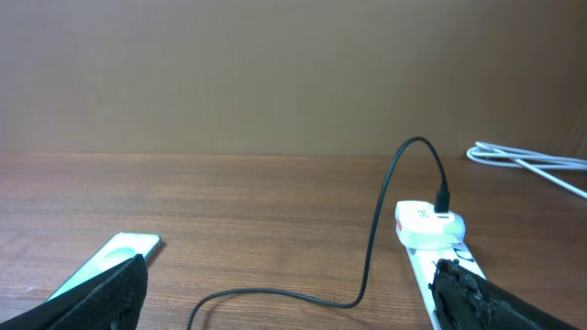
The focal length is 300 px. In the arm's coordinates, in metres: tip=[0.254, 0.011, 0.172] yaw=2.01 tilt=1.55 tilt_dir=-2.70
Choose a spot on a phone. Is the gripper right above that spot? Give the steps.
Phone: at (127, 244)
Spot straight below the gripper: below the picture
Gap right in the picture ≈ -0.213 m
Gap up in the picture ≈ 0.224 m
Picture right, in the arm's axes = (cos(yaw), sin(yaw)) = (cos(2.01), sin(2.01)) = (-0.425, 0.905)
Picture up, in the arm's axes = (-sin(yaw), cos(yaw)) = (-0.905, -0.425)
Move = gap right · picture right + gap up · picture up = -0.213 · (-0.425, 0.905) + 0.224 · (-0.905, -0.425) = (-0.112, -0.288) m
Target = tip + move = (0.254, 0.011) + (-0.112, -0.288) = (0.142, -0.277) m
Length of the move = √((-0.112)² + (-0.288)²) = 0.309 m
Lined up (within 0.02 m)? 0.309 ≥ 0.02, so no
